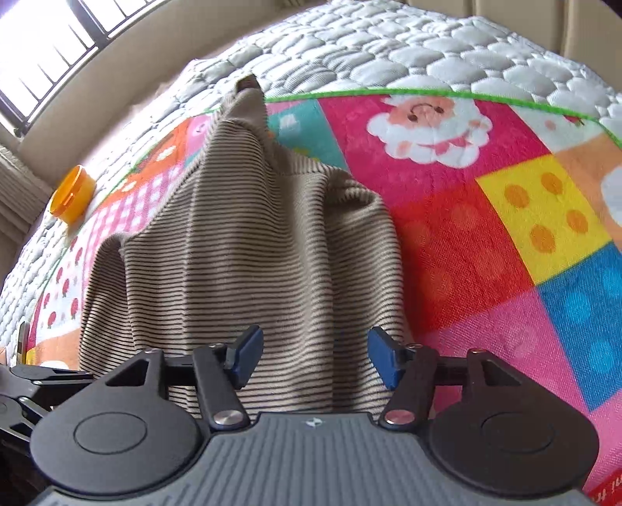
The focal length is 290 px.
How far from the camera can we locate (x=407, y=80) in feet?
0.951

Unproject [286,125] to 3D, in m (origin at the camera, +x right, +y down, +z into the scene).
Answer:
(-0.032, -0.158, 0.306)

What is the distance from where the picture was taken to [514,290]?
0.527 feet

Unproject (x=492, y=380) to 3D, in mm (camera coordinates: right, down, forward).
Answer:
(55, 36, 73)

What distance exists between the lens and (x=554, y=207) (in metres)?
0.168

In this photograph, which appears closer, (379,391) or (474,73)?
(379,391)

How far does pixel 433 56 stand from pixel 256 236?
0.358 metres

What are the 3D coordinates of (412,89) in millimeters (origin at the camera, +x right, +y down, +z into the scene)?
(111, -195, 270)

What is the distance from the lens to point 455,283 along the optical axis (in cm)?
17.6

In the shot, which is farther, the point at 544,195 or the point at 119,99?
the point at 119,99

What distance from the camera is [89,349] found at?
7.49 inches

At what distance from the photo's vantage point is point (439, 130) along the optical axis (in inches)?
9.17

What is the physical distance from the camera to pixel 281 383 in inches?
5.06

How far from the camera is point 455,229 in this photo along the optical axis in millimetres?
191

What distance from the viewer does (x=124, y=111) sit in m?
1.068

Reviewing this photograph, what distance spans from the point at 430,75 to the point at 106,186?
578 millimetres

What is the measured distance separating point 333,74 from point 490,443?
1.391 feet

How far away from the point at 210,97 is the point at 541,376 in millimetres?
579

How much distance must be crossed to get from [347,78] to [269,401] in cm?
38.4

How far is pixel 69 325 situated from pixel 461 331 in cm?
46.6

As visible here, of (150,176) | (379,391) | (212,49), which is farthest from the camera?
(212,49)

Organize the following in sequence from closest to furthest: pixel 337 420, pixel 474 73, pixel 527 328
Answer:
pixel 337 420 → pixel 527 328 → pixel 474 73

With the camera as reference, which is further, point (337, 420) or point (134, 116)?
point (134, 116)
